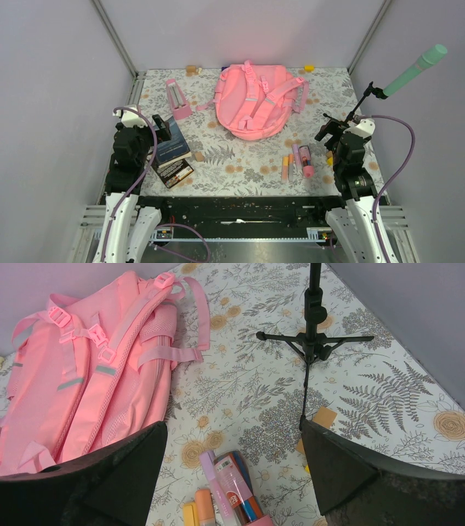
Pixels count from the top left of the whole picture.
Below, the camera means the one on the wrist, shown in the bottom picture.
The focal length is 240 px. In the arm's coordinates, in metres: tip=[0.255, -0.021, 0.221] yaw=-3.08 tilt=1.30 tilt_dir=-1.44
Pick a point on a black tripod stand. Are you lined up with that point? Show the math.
Black tripod stand: pixel (312, 339)
Going straight down, the gripper lands at: (274, 469)
Error right in the picture ≈ 0.071 m
Error up in the picture ≈ 0.156 m
Picture right, in the arm's axes = (cos(yaw), sin(yaw)) = (cos(-3.08), sin(-3.08)) = (-0.998, -0.062)
Picture up, in the arm's axes = (-sin(yaw), cos(yaw)) = (0.062, -0.998)
Move = error right × picture right + error up × picture up = 0.071 × (-0.998, -0.062) + 0.156 × (0.062, -0.998) = (-0.061, -0.160) m
Target = tip + move = (0.255, -0.021) + (-0.061, -0.160) = (0.194, -0.181) m
Length of the move = √((-0.061)² + (-0.160)²) = 0.171 m
Lined up (within 0.02 m)? 0.171 ≥ 0.02, so no
